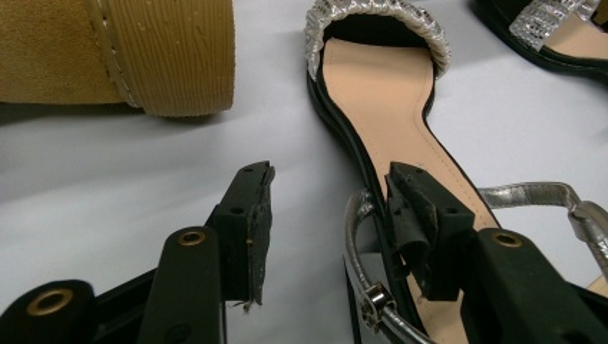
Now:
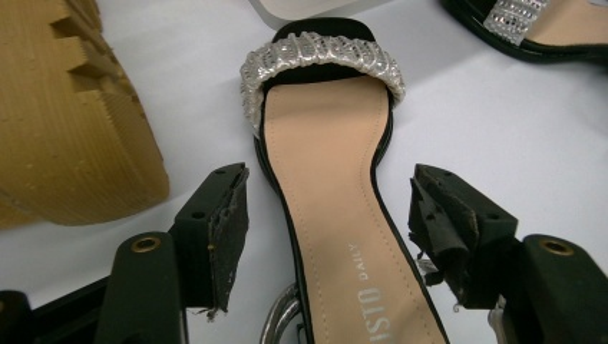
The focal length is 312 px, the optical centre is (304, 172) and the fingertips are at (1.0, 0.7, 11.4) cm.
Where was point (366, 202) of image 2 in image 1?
[424, 139]
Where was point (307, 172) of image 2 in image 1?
[366, 109]
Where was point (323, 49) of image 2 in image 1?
[391, 0]
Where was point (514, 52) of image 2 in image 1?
[533, 58]
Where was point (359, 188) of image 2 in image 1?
[415, 129]
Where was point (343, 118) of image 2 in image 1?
[393, 76]
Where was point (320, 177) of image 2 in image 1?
[378, 115]
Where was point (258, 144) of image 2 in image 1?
[314, 84]
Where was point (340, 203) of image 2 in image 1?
[401, 136]
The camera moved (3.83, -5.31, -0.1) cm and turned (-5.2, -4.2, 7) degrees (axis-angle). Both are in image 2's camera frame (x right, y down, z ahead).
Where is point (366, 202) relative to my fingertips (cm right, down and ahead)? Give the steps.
Match in image 1: (424, 139)
Lens distortion: small
Without the rotation = (424, 139) rotated by (5.2, 4.2, -7) degrees = (446, 92)
Shift in y = 92 - 202 = -110 px
Pixels from centre = 92 - 172 = -80 px
Depth = (focal length * move down - pixels from centre * move ahead) / shift = (312 * (-5.31) - (-80) * (-0.1)) / (-110) = (-1656.72 - 8) / (-110) = -1664.72 / (-110) = 15.1 cm
Right of the camera = (x - centre x) * depth / focal length = (366 - 304) * 15.1 / 312 = 3.0 cm
Down from the camera = (y - centre y) * depth / focal length = (202 - 172) * 15.1 / 312 = 1.5 cm
Offset = (right, down, depth) - fingertips = (3.0, 1.5, 15.1) - (1.0, 0.7, 11.4) = (2.0, 0.8, 3.7) cm
Would the fingertips close on that exact spot? no
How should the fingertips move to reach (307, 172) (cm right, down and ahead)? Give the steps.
Match in image 1: (366, 109)
Lens distortion: small
Without the rotation = (366, 109) rotated by (5.2, 4.2, -7) degrees = (382, 69)
Shift in y = 69 - 172 = -103 px
Pixels from centre = 69 - 172 = -103 px
Depth = (focal length * move down - pixels from centre * move ahead) / shift = (312 * (-5.31) - (-103) * (-0.1)) / (-103) = (-1656.72 - 10.3) / (-103) = -1667.02 / (-103) = 16.2 cm
Right of the camera = (x - centre x) * depth / focal length = (307 - 304) * 16.2 / 312 = 0.2 cm
Down from the camera = (y - centre y) * depth / focal length = (172 - 172) * 16.2 / 312 = 0.0 cm
Offset = (right, down, depth) - fingertips = (0.2, 0.0, 16.2) - (1.0, 0.7, 11.4) = (-0.8, -0.7, 4.8) cm
Would the fingertips close on that exact spot? no
